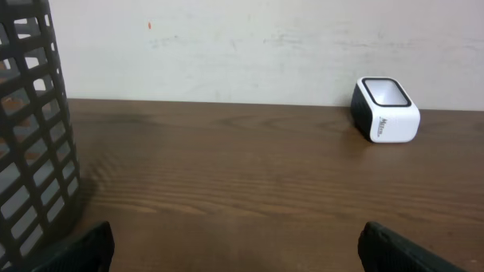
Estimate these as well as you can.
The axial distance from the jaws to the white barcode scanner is 0.35 m.
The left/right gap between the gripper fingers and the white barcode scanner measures 0.26 m to the right.
